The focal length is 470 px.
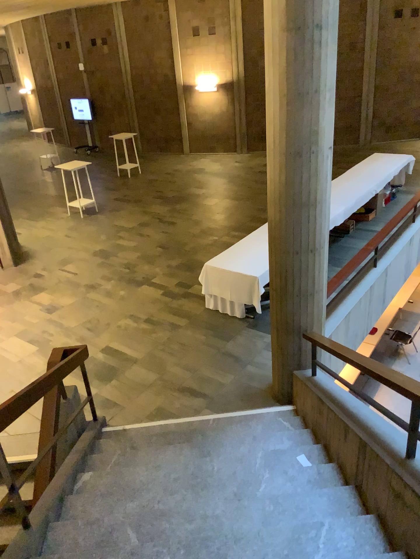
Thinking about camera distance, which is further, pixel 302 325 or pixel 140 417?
pixel 140 417

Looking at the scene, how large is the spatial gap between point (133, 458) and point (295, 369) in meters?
1.73

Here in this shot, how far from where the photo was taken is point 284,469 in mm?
3301

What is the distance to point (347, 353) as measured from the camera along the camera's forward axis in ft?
10.2

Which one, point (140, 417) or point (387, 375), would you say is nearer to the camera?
point (387, 375)

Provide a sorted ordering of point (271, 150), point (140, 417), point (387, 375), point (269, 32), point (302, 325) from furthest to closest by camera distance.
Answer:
point (140, 417) → point (302, 325) → point (271, 150) → point (269, 32) → point (387, 375)

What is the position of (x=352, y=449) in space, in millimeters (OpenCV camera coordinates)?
(892, 1102, 2908)

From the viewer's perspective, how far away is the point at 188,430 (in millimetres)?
4312

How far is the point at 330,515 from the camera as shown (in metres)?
2.70

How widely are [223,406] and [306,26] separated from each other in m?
3.55

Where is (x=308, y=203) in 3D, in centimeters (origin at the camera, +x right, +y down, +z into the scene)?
(81, -57, 380)

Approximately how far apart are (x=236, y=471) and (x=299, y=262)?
1794 millimetres

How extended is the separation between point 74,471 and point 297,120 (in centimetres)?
321

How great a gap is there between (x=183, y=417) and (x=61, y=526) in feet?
6.32

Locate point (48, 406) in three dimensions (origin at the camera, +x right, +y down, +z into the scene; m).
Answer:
(-1.25, 1.04, 3.63)

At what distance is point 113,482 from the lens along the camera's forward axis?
3.42m

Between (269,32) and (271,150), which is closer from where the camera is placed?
(269,32)

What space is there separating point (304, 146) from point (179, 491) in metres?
2.68

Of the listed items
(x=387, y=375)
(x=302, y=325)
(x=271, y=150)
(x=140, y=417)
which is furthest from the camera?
(x=140, y=417)

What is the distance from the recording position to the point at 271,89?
3457mm

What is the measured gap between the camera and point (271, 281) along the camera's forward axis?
4289mm

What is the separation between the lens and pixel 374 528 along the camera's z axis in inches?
101

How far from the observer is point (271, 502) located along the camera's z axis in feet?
9.40
